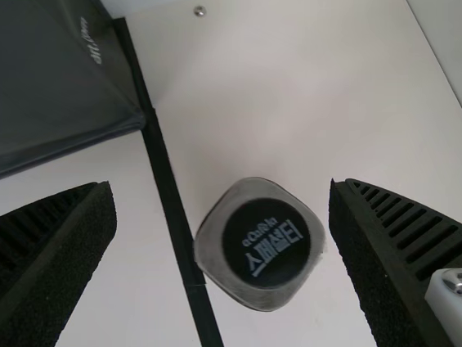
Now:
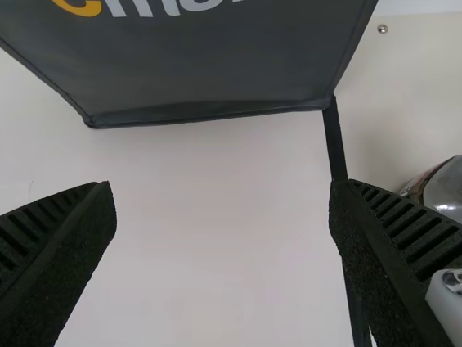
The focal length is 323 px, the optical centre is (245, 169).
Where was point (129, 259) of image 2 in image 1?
out of view
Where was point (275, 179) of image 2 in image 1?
hidden
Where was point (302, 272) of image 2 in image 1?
[146, 331]
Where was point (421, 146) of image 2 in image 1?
[262, 143]
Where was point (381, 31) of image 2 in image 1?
[199, 14]
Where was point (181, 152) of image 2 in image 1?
out of view
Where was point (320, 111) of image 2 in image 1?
[138, 131]
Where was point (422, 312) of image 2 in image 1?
on the gripper
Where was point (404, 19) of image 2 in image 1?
out of view
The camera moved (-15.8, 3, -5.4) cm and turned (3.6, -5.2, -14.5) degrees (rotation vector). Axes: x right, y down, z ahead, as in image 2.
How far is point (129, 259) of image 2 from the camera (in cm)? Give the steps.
Same point in image 1: out of view, so can't triangulate
Depth by eye ~ 34.2 cm
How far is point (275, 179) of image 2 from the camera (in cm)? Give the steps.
Same point in image 1: hidden, so can't triangulate
Depth by eye ~ 36.5 cm
